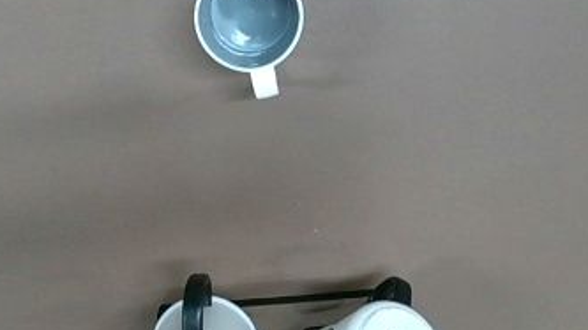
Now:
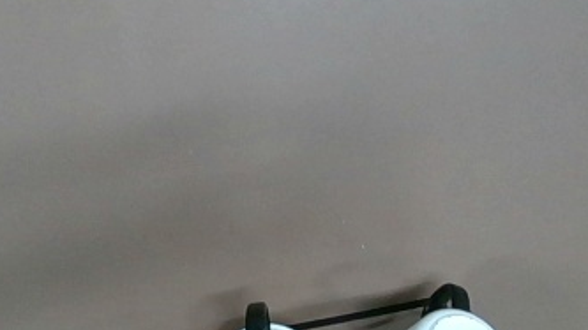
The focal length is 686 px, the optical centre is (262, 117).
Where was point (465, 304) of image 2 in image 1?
[406, 298]
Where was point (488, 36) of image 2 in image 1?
[464, 34]
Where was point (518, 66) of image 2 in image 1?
[490, 68]
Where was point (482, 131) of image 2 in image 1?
[448, 129]
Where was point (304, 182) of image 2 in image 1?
[264, 160]
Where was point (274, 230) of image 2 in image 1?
[229, 204]
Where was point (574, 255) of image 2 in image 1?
[525, 262]
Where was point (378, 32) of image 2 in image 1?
[354, 18]
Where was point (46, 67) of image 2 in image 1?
[18, 17]
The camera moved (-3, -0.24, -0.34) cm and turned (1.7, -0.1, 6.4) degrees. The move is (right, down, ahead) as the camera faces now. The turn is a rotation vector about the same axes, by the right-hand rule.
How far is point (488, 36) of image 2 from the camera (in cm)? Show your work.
In image 1: (464, 34)
Lens distortion: small
Without the rotation = (464, 34) rotated by (-1.7, 0.1, -6.4) degrees = (455, 33)
Parallax in x = 455 - 488 = -33 px
Pixels from centre = 455 - 262 = 193 px
Depth = (focal length · move right - pixels from centre · move ahead) / parallax = (686 · (-3) - 193 · (-0.34)) / (-33) = (-2058 - (-65.62)) / (-33) = -1992.38 / (-33) = 60.4 cm
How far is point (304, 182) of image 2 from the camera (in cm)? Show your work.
In image 1: (264, 160)
Lens distortion: small
Without the rotation = (264, 160) rotated by (-1.7, 0.1, -6.4) degrees = (271, 180)
Parallax in x = 271 - 304 = -33 px
Pixels from centre = 271 - 262 = 9 px
Depth = (focal length · move right - pixels from centre · move ahead) / parallax = (686 · (-3) - 9 · (-0.34)) / (-33) = (-2058 - (-3.06)) / (-33) = -2054.94 / (-33) = 62.3 cm
